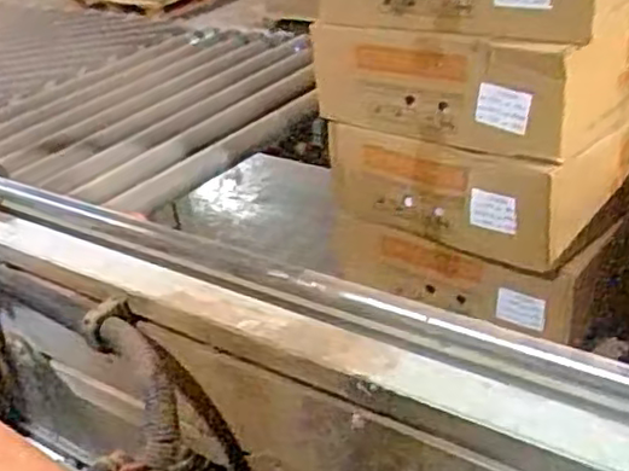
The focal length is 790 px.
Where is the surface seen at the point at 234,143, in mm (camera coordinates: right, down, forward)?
(-149, -173, 1475)

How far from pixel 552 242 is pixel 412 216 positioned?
275 mm

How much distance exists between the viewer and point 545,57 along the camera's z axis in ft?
3.480

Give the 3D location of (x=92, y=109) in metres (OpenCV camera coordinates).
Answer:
(-0.527, -0.299, 1.862)

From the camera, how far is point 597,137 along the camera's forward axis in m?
1.180

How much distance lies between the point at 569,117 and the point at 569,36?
0.123 metres

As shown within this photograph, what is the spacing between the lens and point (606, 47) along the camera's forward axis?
113.0 cm

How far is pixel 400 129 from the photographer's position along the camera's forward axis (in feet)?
4.217

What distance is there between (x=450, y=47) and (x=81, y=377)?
2.412ft

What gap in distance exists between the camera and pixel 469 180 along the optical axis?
1230 millimetres

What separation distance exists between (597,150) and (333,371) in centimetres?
85.2

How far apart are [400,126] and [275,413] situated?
0.817 metres

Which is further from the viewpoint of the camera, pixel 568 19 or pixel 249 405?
pixel 568 19

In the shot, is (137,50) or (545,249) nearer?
(545,249)

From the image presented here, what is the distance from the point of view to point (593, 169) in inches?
47.34

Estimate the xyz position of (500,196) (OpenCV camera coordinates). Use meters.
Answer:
(0.278, -0.058, 1.186)

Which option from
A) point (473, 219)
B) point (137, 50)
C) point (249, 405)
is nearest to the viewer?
point (249, 405)

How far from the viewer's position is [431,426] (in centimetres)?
44.8

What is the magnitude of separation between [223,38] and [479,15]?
984 mm

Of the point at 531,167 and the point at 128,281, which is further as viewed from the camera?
the point at 531,167

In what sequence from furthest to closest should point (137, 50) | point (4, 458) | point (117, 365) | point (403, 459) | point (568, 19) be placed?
point (137, 50) → point (568, 19) → point (117, 365) → point (403, 459) → point (4, 458)

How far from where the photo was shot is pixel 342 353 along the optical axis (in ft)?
1.589

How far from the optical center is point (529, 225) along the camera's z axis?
3.872 ft
